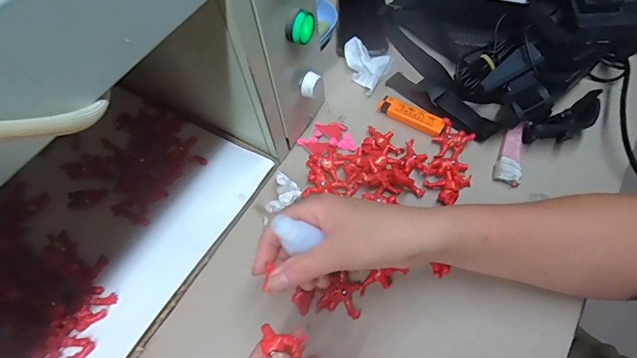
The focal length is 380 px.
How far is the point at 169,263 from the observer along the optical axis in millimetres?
365

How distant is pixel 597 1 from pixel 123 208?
0.58 metres

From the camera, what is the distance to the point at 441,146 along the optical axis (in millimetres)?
421

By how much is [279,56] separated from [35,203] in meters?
0.30

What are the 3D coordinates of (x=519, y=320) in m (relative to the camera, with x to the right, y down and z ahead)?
(0.180, 0.126, 0.335)

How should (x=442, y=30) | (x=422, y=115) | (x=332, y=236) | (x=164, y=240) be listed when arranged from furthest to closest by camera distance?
(x=442, y=30), (x=422, y=115), (x=164, y=240), (x=332, y=236)

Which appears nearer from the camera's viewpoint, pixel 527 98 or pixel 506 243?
pixel 506 243

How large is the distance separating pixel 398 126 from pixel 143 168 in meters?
0.30

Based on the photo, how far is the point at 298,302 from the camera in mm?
343

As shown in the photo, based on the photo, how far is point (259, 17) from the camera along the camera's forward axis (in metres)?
0.29

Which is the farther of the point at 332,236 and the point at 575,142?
the point at 575,142

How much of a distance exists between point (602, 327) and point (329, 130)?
43.6 cm

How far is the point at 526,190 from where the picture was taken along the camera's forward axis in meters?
0.39

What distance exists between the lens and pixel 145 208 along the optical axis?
1.303ft

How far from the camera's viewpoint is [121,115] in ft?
1.51

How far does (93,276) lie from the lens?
0.36m

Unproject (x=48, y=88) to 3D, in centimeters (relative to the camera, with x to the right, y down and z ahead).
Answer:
(-12.7, -4.2, 17.6)

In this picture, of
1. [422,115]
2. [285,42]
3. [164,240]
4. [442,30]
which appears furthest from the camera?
[442,30]

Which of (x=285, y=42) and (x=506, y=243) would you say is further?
(x=285, y=42)

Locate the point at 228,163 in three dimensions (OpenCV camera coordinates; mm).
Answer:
(-99, -17, 416)

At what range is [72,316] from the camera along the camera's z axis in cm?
33.6

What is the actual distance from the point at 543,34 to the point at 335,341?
407 mm

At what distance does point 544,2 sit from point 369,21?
23.1 cm
